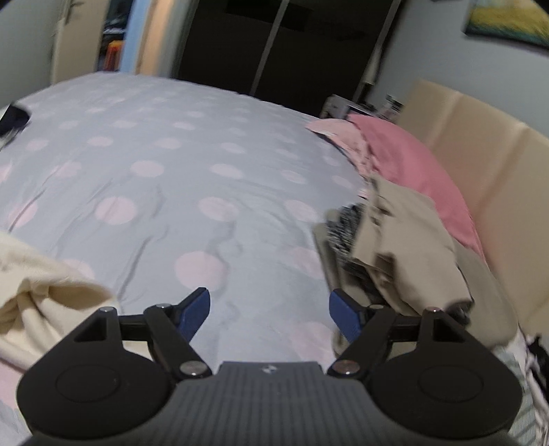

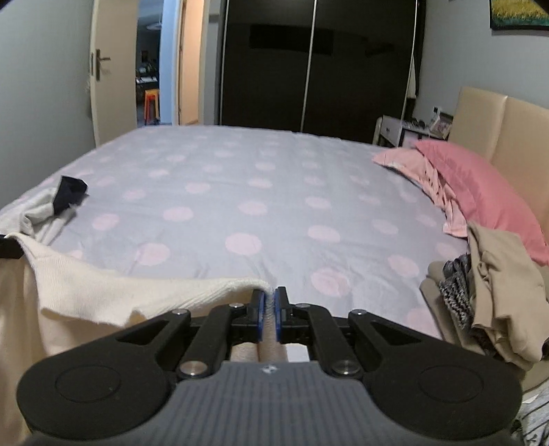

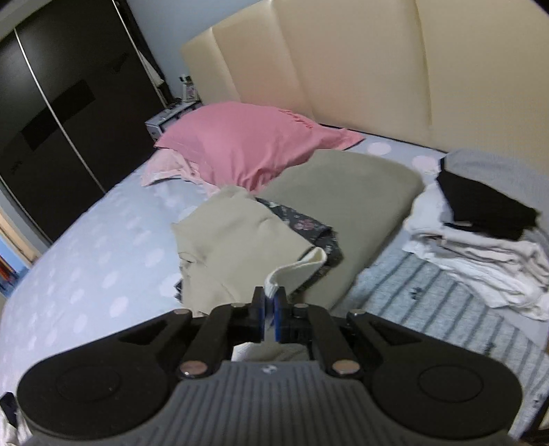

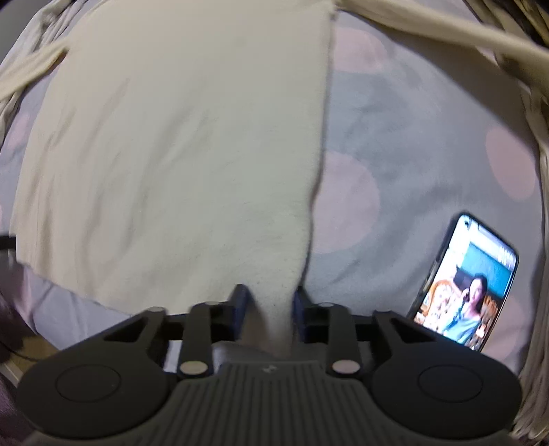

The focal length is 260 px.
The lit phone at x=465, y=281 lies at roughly 14.1 cm from the camera.
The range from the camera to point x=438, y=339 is 6.2 cm.
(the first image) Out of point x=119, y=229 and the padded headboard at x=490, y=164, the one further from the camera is the padded headboard at x=490, y=164.
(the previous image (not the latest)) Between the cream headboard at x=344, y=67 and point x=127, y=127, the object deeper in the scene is point x=127, y=127.
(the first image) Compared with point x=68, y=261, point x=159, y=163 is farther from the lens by 26.5 cm.
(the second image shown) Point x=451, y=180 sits 76.7 cm from the camera.
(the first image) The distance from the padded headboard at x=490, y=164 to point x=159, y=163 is 118.2 cm.
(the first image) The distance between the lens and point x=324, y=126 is 111.8 cm.
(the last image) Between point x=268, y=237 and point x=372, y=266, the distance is 6.9 cm.
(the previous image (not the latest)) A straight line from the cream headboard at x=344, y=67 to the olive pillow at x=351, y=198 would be 49.0 cm long.
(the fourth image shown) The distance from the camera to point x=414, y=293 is 15.1 cm.
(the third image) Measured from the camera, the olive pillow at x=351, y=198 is 53.1 cm away.
